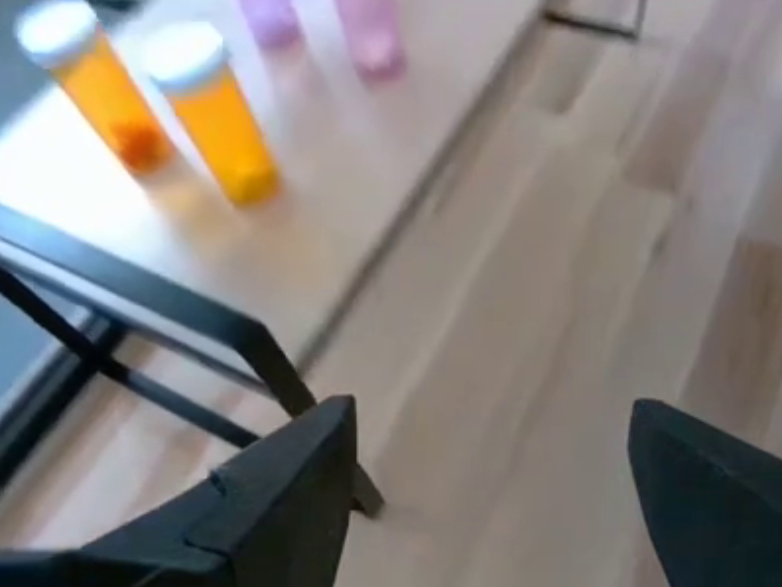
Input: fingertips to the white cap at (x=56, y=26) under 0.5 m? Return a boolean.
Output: True
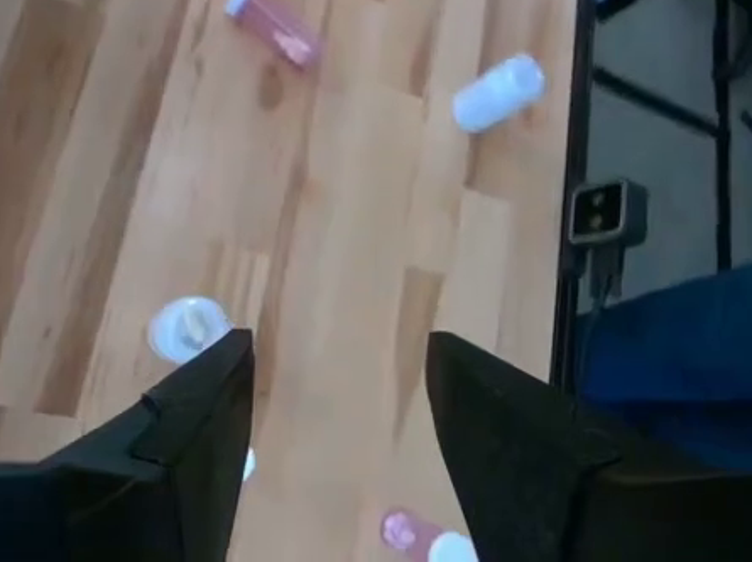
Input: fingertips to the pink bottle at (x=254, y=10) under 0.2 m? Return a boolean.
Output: False
